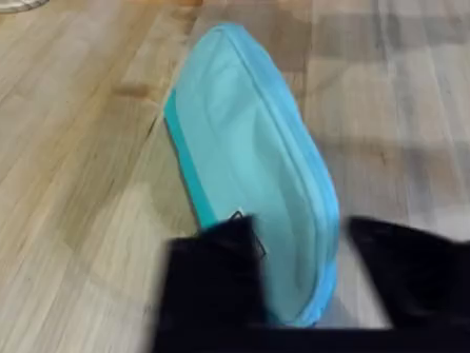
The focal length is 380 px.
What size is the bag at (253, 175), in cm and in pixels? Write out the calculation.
Physical span ≈ 20.5 cm
Opposite edges: (193, 48), (320, 315)
Span in the image = √((320 − 193)² + (315 − 48)²) = 296 px
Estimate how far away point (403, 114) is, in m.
0.390
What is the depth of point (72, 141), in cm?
32.6
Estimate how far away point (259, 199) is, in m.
0.232
